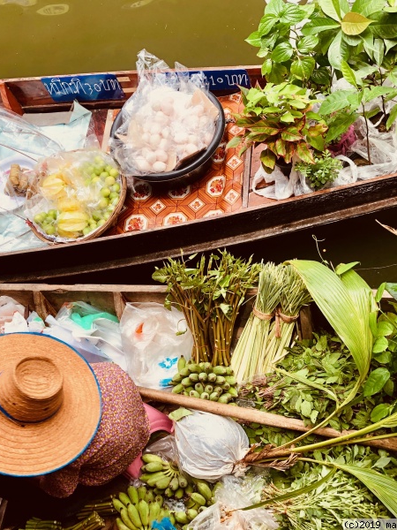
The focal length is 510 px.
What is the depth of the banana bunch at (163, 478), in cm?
258.6
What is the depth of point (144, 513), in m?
2.471
